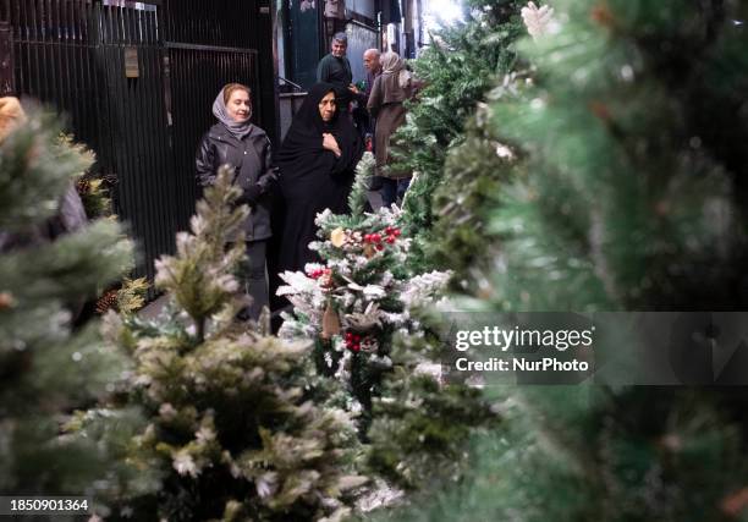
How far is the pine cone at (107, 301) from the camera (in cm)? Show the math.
Edges: (117, 290), (96, 313)
Physical size ≈ 16.7 cm
Apparent size = √((117 - 96)² + (313 - 290)²) = 31 px
Focal length ≈ 1010 px
Depth = focal length · physical size / apparent size = 1010 · 16.7 / 31 = 544.1 cm
